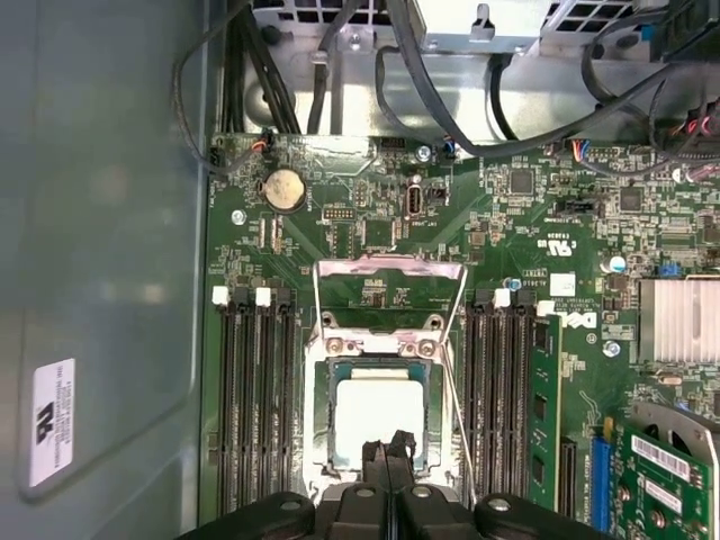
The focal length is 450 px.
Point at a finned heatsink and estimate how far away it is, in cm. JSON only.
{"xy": [677, 318], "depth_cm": 22.4}
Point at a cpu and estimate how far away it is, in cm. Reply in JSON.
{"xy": [377, 415], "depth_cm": 22.1}
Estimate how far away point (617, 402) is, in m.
0.232
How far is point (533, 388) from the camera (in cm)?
22.2
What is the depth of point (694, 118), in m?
0.229
